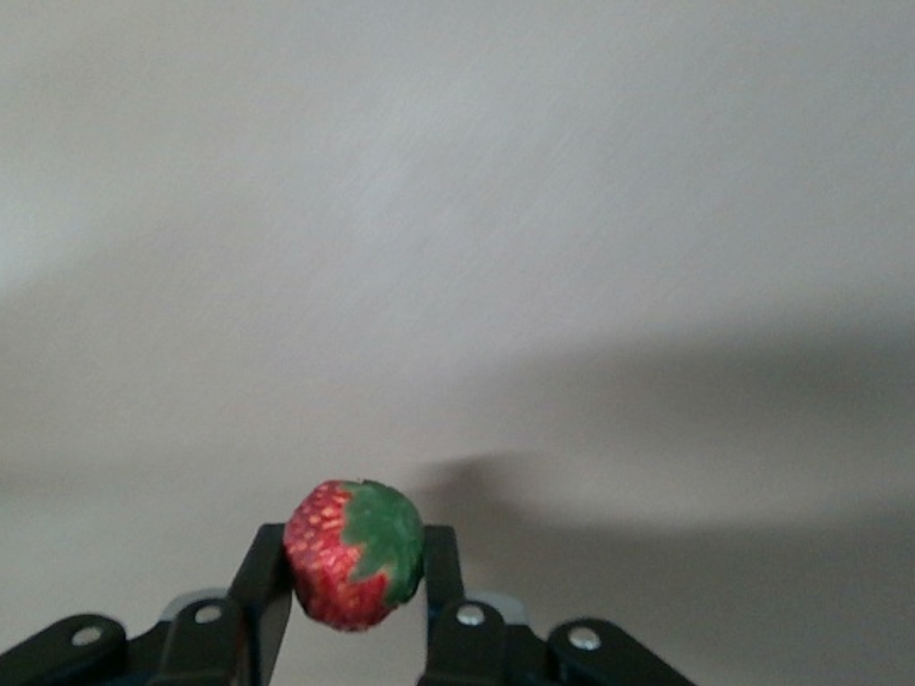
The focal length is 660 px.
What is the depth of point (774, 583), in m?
0.179
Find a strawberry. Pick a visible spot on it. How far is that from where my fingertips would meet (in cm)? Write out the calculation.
Where the fingertips would meet: pixel (359, 564), depth ~ 16.4 cm
Strawberry: pixel (352, 554), depth ~ 13.9 cm
Ahead = object depth - fingertip depth = 13.9 - 16.4 = -2.5 cm
Right of the fingertips ~ 0.0 cm
Down from the fingertips ~ -1.1 cm
Distance = sqrt(ahead**2 + right**2 + down**2) = sqrt((-2.5)**2 + 0.0**2 + (-1.1)**2) = 2.7 cm
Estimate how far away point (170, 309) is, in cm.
23.0
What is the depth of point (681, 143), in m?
0.176
